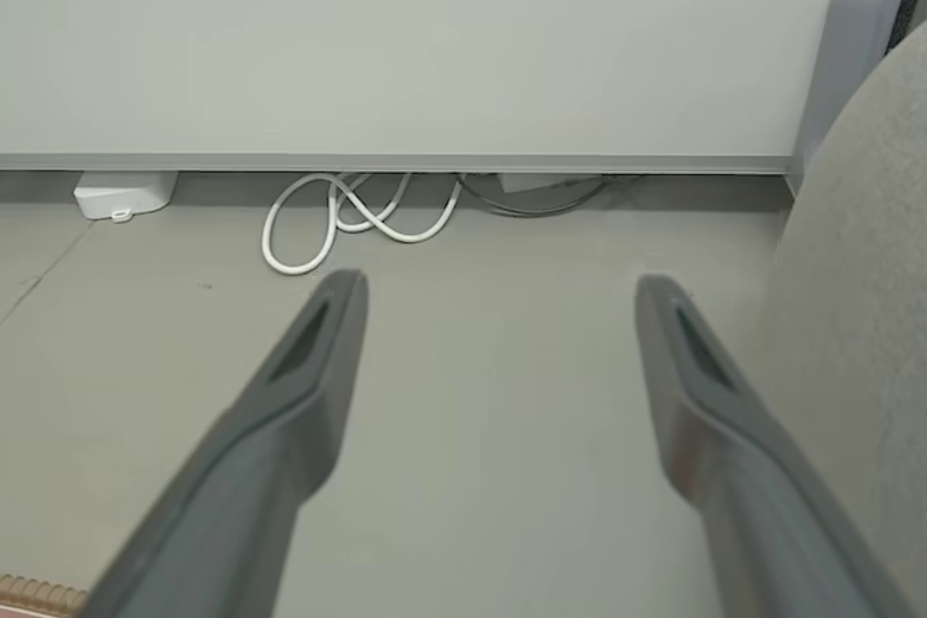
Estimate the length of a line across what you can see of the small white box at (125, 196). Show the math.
Physical size ~ 9.9 cm
Edges: (74, 198), (170, 196)
Size in pixels = sqrt((170 - 74)**2 + (198 - 196)**2) = 96 px
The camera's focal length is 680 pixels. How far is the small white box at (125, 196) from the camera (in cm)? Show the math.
Depth = focal length * physical size / size in pixels = 680 * 9.9 / 96 = 70.1 cm
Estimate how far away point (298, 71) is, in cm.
61.5
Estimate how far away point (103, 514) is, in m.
0.482
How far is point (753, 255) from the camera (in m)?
0.648
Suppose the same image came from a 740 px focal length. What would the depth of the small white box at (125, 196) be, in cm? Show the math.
Depth = focal length * physical size / size in pixels = 740 * 9.9 / 96 = 76.3 cm
